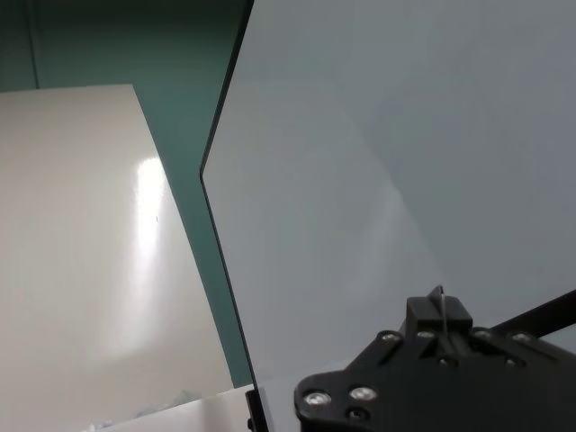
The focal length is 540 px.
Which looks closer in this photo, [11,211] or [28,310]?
[28,310]

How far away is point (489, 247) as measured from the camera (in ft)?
1.109

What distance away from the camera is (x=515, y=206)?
1.031 feet

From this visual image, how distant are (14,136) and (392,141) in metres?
1.364

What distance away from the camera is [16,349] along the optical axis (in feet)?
3.798

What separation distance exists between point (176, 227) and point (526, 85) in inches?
49.19

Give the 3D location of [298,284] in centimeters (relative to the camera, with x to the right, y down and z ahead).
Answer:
(0.3, 7.1, 63.2)

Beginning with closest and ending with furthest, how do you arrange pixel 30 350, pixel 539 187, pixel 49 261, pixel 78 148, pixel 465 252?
pixel 539 187
pixel 465 252
pixel 30 350
pixel 49 261
pixel 78 148

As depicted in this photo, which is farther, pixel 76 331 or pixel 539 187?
pixel 76 331

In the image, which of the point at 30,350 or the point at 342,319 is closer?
the point at 342,319

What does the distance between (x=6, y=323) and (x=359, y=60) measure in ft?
3.481

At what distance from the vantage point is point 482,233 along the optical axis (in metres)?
0.341

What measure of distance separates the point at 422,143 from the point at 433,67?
0.168ft

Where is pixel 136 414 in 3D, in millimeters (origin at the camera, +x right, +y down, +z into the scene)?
(-335, 401, 1152)

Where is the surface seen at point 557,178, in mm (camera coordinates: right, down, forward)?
(136, -23, 285)

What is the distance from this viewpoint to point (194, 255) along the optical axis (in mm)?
1621

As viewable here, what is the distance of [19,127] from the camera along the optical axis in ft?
4.941

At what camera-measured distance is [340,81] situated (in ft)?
1.552

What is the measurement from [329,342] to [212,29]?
72.21 inches

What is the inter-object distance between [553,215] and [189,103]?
5.667ft

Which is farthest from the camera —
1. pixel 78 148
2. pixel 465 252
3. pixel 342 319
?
pixel 78 148

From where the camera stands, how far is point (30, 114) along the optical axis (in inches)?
60.71

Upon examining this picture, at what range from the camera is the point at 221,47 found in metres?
2.104
